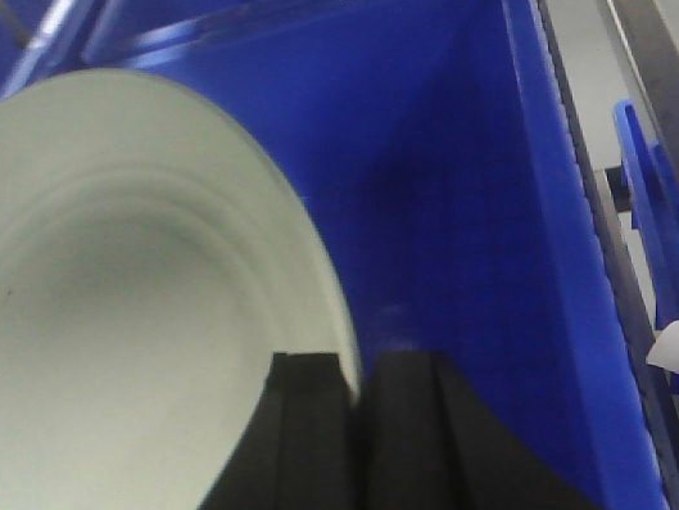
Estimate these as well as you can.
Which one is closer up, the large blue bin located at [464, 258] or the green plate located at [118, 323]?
That's the green plate.
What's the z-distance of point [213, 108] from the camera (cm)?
14.5 centimeters or so.
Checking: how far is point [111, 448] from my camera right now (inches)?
Depth: 6.9 inches.
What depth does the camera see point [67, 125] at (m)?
Around 0.164 meters.
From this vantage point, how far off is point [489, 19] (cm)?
I'd say 42.8 centimeters.
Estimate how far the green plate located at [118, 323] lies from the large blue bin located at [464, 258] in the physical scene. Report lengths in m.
About 0.346 meters.
